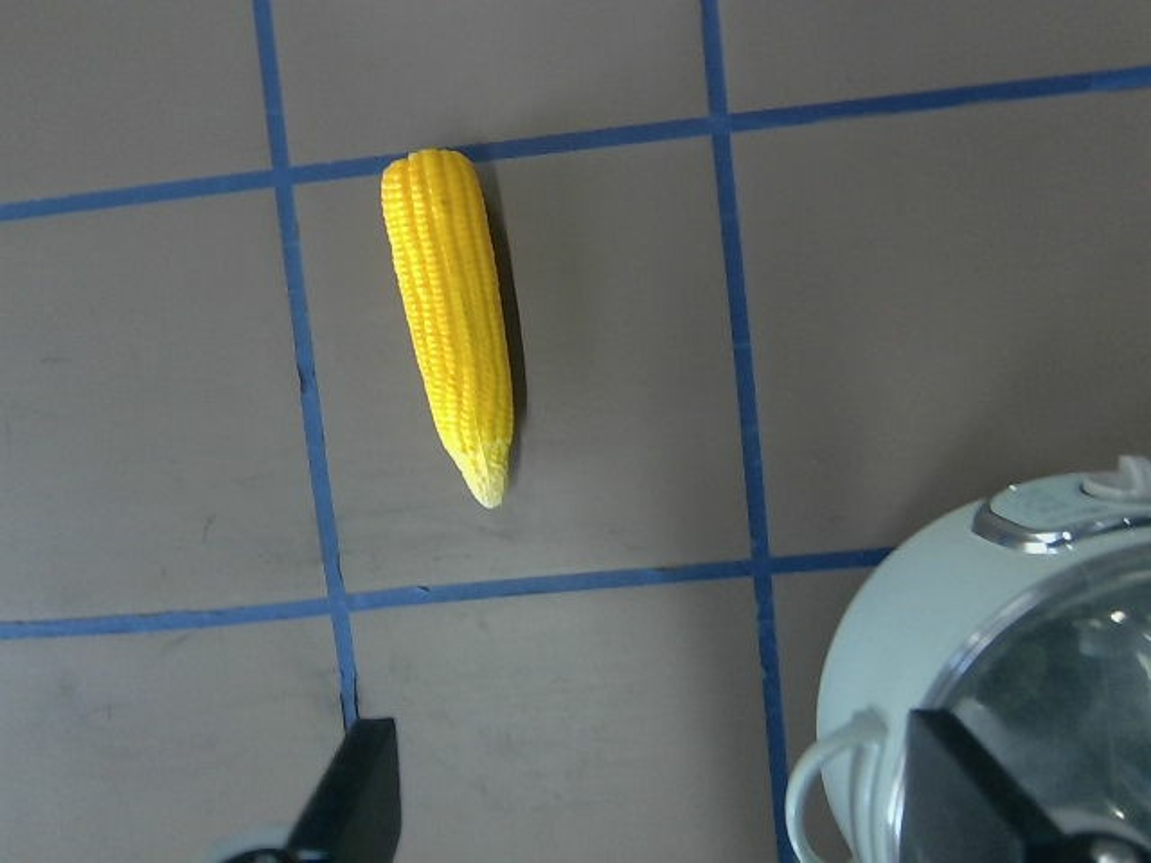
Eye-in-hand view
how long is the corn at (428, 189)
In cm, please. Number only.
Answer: 18.4
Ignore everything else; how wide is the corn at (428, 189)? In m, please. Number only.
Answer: 0.047
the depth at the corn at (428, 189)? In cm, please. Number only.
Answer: 41.0
